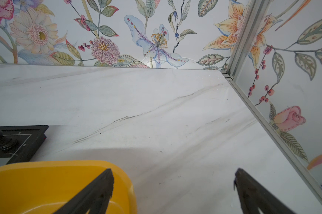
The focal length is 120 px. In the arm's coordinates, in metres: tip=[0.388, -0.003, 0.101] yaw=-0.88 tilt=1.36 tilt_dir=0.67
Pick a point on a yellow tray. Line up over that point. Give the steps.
Yellow tray: pixel (48, 182)
Where the gripper would land: (166, 210)
Gap right in the image ≈ -0.124 m
Gap up in the image ≈ 0.013 m
Image right, in the arm's axes = (cos(yaw), sin(yaw)) = (cos(-0.88), sin(-0.88)) = (0.637, -0.771)
Image up, in the arm's axes = (-sin(yaw), cos(yaw)) = (0.771, 0.637)
Move = gap right × image right + gap up × image up = -0.124 × (0.637, -0.771) + 0.013 × (0.771, 0.637) = (-0.069, 0.104) m
New position = tip + move = (0.388, -0.003) + (-0.069, 0.104) = (0.319, 0.101) m
Length of the move = √((-0.069)² + 0.104²) = 0.125 m
Lined up already (within 0.02 m)? 0.125 ≥ 0.02, so no
